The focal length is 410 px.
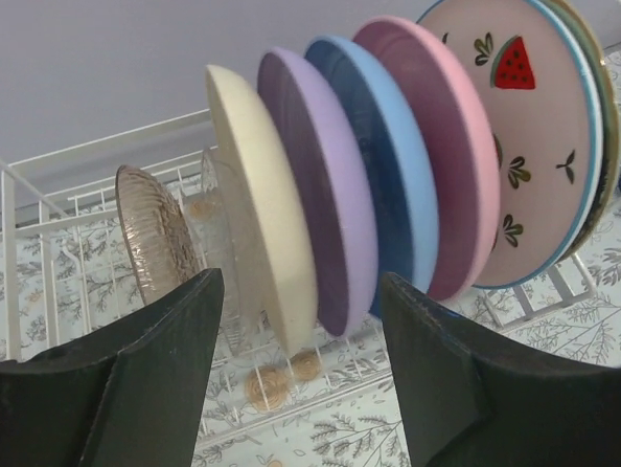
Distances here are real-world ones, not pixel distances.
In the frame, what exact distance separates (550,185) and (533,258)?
46 millimetres

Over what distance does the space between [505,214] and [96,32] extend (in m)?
0.34

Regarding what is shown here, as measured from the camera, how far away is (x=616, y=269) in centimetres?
42.5

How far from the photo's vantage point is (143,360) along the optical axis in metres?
0.08

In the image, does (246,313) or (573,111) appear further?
(246,313)

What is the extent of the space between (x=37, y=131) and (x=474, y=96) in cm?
38.0

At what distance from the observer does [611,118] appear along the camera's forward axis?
0.21m

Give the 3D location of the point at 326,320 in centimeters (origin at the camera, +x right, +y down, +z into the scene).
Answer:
(1.1, 5.8, 27.2)

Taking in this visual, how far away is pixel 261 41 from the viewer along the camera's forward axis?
1.241 ft

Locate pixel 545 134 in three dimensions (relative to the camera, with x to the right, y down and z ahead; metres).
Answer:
(0.137, -0.058, 0.239)

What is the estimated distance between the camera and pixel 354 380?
1.248ft

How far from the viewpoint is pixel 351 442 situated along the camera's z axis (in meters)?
0.36

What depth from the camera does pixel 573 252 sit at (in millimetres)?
252

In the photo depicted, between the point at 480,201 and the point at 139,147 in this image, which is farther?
the point at 139,147

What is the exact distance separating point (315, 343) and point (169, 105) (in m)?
0.27

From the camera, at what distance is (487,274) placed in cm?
29.7

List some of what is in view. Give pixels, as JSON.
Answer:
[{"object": "clear glass dish", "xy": [156, 238]}]

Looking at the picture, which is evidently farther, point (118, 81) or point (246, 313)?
point (118, 81)
